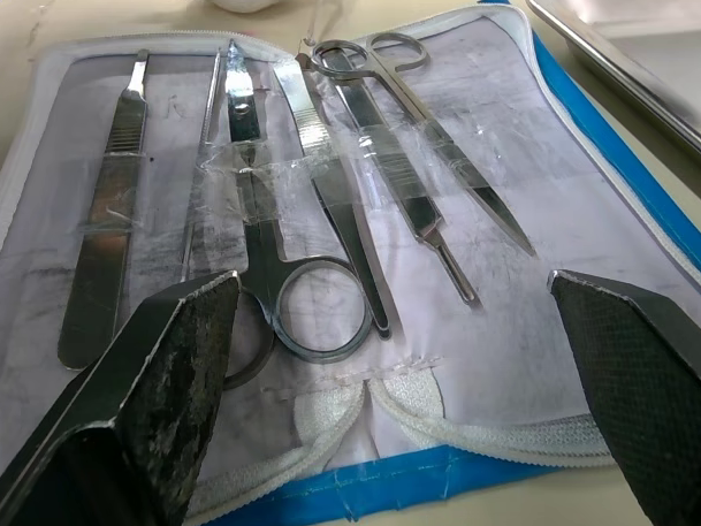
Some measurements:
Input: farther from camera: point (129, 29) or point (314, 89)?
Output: Point (129, 29).
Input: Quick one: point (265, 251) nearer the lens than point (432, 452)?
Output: No.
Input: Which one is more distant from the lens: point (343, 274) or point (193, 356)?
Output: Point (343, 274).
